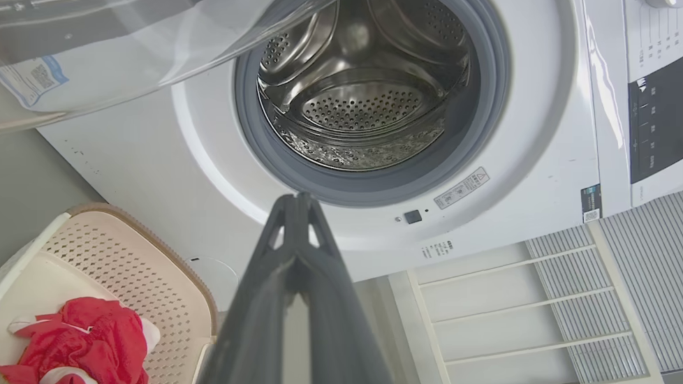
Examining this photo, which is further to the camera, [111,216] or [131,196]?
[131,196]

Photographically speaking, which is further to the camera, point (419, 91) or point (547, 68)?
point (419, 91)

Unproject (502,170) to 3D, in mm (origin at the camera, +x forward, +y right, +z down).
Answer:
(504, 223, -30)

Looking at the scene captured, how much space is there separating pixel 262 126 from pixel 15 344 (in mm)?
412

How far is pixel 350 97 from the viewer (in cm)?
82.4

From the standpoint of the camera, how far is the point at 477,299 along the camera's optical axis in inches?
76.37

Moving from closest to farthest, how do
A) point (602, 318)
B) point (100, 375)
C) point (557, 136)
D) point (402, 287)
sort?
point (100, 375) < point (557, 136) < point (602, 318) < point (402, 287)

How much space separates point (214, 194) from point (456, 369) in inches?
75.94

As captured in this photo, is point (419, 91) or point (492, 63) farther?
point (419, 91)

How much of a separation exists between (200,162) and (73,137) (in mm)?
195

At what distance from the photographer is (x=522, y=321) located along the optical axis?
185.3 cm

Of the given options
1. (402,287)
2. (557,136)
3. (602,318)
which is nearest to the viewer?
(557,136)

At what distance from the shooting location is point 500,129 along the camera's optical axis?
0.47 meters

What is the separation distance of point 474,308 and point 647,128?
1.68 m

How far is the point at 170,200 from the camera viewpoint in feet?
1.74

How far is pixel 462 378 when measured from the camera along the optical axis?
195.2cm

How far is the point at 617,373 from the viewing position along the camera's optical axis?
1657 millimetres

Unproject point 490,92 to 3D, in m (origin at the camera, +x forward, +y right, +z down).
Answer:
(0.438, 0.182, -0.123)

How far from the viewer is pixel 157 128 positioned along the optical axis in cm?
45.2

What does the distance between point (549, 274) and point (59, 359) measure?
6.471ft

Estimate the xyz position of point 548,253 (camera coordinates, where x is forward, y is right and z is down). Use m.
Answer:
(1.798, 1.015, 0.304)

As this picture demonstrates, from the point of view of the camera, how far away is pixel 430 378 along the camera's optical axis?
2.02 m

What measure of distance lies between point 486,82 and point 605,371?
1890 mm
